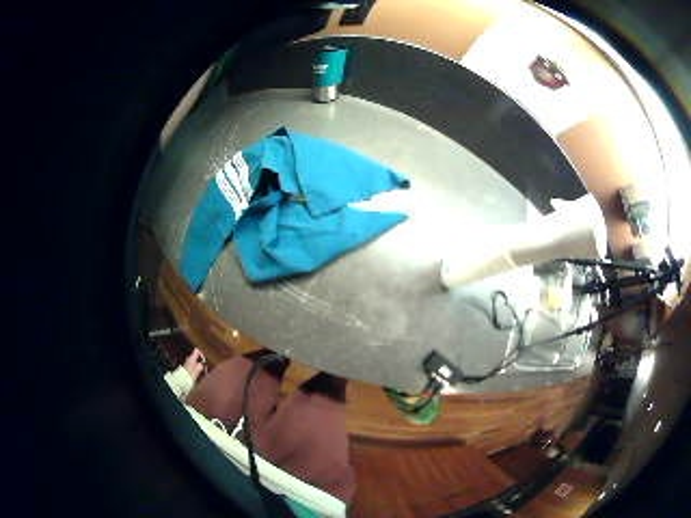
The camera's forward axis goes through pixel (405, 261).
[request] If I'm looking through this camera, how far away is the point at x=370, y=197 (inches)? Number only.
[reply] 12.4
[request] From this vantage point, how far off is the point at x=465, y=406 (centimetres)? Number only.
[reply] 103.9
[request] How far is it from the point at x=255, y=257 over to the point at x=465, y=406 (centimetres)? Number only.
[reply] 160.1
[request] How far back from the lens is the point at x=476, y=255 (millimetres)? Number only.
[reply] 239
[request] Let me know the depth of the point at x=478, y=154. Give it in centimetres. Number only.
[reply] 42.0
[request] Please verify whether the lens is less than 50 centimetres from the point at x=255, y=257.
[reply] yes
